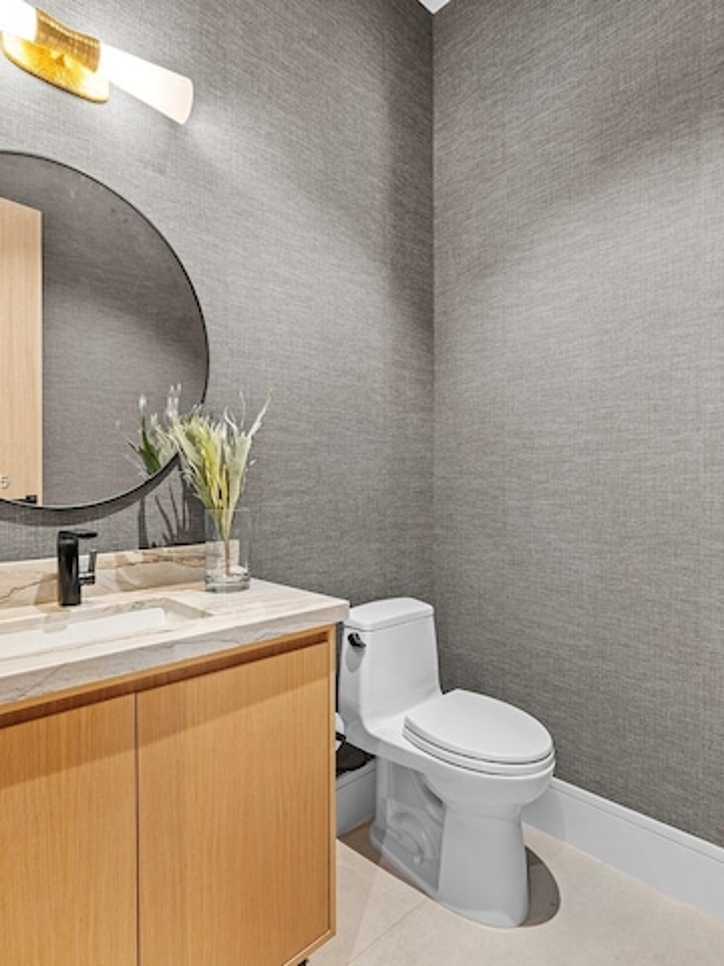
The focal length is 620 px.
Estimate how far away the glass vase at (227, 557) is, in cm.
152.5
